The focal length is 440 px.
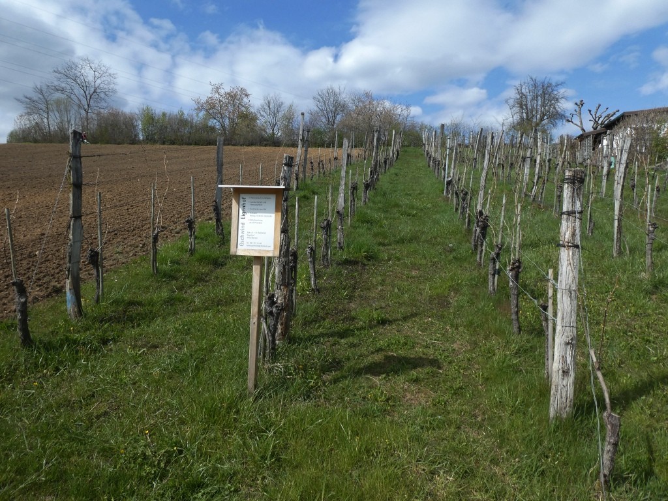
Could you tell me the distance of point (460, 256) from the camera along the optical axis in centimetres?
788

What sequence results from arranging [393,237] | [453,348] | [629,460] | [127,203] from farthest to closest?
[127,203] → [393,237] → [453,348] → [629,460]

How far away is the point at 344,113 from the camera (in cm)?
5281

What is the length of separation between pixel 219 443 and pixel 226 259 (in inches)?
191

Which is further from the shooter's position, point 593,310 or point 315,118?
point 315,118

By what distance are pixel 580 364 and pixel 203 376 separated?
11.3 ft

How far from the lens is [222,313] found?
5.41 metres

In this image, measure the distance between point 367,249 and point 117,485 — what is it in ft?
18.5

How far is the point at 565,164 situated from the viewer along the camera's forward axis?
11836 mm

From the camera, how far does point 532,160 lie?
811 inches

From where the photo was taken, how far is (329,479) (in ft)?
8.89

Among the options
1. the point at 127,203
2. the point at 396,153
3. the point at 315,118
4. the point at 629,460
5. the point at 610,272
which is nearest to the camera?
the point at 629,460

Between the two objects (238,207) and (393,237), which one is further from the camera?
(393,237)

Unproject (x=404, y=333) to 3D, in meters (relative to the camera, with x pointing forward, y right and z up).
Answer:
(5.01, 0.81, -0.95)

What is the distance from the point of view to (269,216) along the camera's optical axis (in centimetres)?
344

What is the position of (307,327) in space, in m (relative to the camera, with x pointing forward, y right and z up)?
(5.04, -0.30, -0.88)

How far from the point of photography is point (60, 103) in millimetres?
27531

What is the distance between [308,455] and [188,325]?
261 centimetres

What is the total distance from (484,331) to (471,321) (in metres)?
0.25

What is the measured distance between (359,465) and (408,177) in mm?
19178

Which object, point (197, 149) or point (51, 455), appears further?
point (197, 149)

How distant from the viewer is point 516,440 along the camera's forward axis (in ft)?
9.98

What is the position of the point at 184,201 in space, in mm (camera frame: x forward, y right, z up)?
(13188, -4506, 1463)
